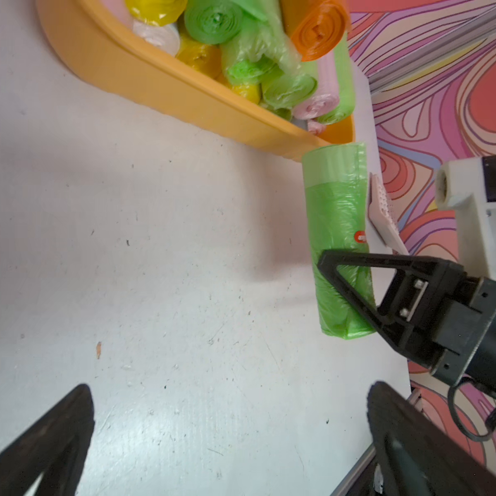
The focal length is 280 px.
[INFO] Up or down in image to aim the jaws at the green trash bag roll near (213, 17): up
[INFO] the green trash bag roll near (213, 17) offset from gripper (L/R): left: 1 centimeter
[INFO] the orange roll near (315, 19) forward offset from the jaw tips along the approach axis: 18 centimeters
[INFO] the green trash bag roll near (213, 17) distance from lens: 19 centimeters
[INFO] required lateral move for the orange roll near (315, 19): right
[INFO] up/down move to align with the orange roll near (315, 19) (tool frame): up: 13 centimeters
